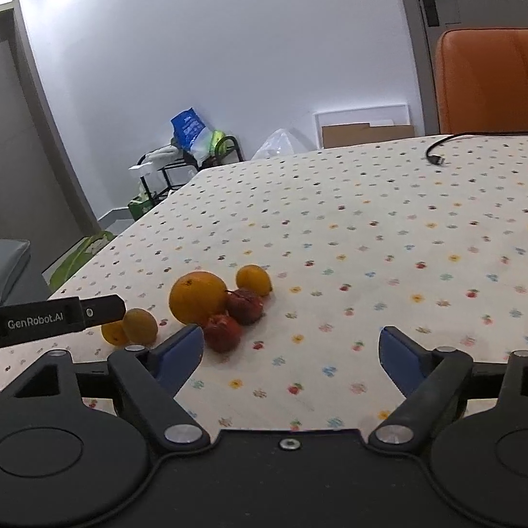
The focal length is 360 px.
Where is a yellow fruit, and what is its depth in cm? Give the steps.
Position in the image: (251, 277)
Opposite edges: (237, 272), (271, 285)
Apparent size = √((271 − 237)² + (285 − 272)²) = 36 px
Real size ≈ 2.6 cm
Depth = focal length × real size ÷ apparent size = 360 × 2.6 ÷ 36 = 26.0 cm
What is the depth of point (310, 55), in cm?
151.3
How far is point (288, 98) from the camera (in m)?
1.668
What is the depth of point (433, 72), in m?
1.359
